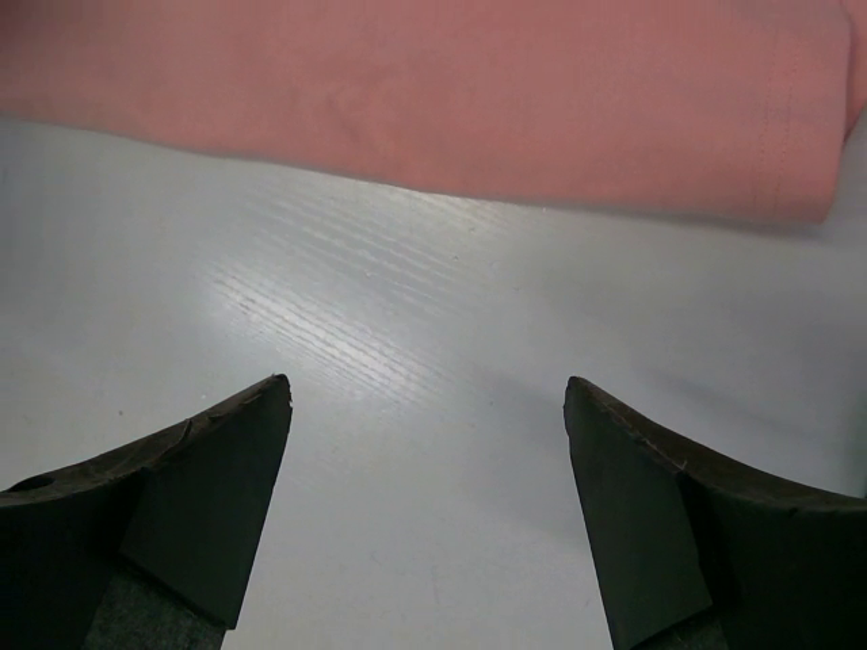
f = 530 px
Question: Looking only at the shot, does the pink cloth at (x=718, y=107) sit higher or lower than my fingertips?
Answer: higher

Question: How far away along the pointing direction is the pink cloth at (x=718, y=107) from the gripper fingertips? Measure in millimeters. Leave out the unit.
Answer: 113

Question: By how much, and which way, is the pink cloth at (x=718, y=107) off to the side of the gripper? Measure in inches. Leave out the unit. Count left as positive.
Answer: -4.3

